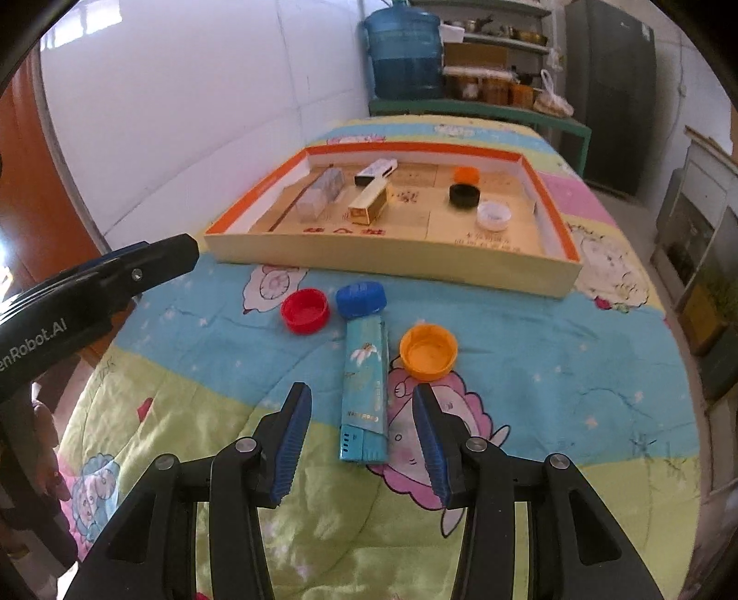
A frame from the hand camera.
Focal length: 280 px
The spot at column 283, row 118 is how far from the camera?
About 41.8 centimeters.
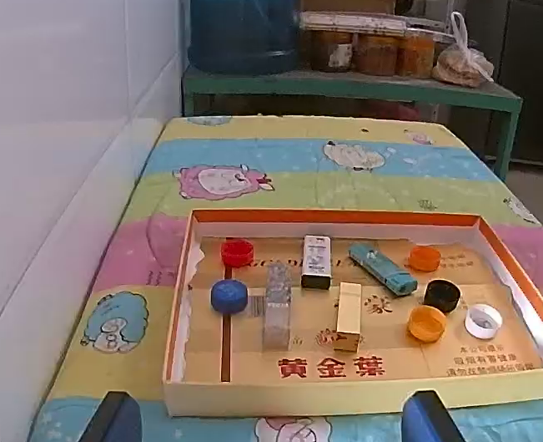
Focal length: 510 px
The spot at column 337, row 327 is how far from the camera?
About 36.6 centimeters.
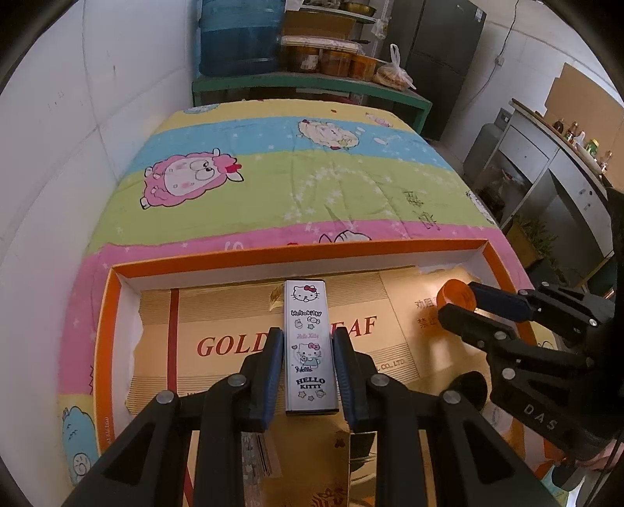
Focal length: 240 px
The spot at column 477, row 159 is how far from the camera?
About 116.0 centimeters.
